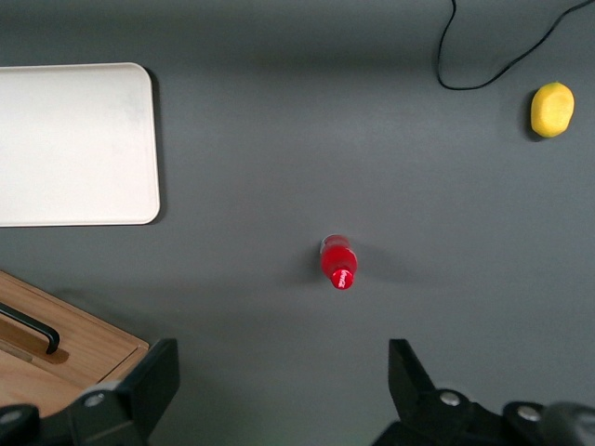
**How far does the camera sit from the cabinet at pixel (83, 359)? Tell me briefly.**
55.0 centimeters or so.

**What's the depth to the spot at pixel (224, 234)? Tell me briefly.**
Maybe 63.1 centimeters.

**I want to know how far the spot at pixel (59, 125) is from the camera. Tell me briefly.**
Roughly 60.9 centimeters.

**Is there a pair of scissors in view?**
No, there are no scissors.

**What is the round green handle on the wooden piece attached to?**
The handle is actually black and bar-shaped, and it's attached to the wooden front.

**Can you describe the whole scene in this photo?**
A plain grey surface is seen from above, with a pale rounded-corner tray, a small red item, a yellow object and a black cable spread across it. Part of a wooden piece with a black handle shows at the lower left. Dark gripper fingers reach in along the bottom edge.

